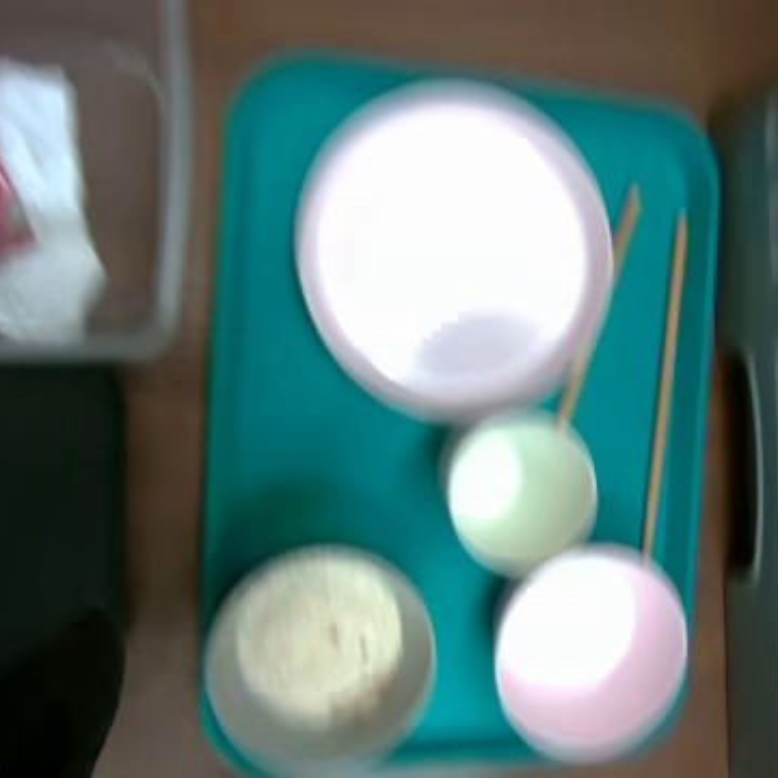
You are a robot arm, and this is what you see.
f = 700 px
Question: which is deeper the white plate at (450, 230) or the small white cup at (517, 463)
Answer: the white plate

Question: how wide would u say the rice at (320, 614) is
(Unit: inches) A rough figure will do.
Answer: about 4 inches

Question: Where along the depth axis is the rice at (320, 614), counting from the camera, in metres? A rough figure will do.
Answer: about 0.40 metres

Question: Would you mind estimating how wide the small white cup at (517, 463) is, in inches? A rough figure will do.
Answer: about 3 inches

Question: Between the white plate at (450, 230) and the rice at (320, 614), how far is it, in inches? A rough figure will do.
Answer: about 9 inches

